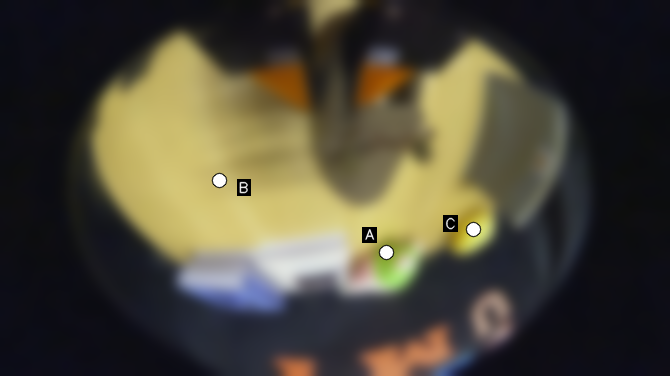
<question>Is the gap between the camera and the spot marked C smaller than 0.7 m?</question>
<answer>yes</answer>
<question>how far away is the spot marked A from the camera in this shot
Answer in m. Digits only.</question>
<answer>0.369</answer>
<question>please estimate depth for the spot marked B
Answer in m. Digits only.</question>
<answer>0.196</answer>
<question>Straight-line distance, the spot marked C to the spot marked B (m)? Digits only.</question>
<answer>0.616</answer>
